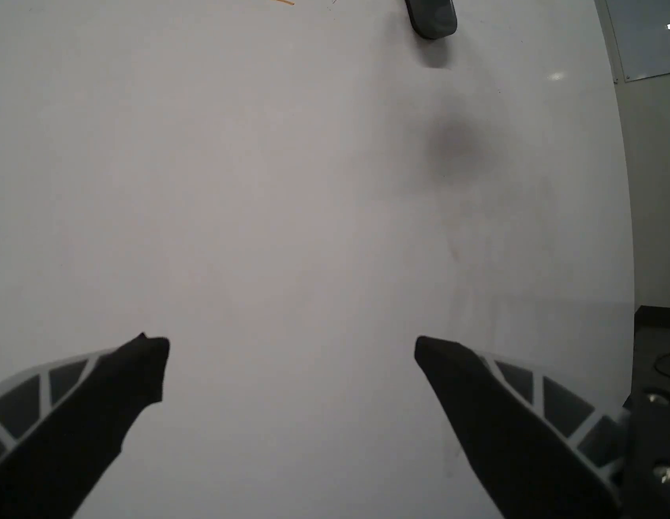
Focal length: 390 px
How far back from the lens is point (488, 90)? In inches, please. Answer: Estimated at 18.5 in.
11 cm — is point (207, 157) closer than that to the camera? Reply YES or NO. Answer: NO.
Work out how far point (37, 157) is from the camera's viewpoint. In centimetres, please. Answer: Looks like 19.4 cm.
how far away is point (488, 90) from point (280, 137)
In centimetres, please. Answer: I'd say 31.6 cm.
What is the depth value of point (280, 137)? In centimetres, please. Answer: Looks like 29.3 cm.
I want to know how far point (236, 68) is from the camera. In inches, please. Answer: Depth: 10.6 in.
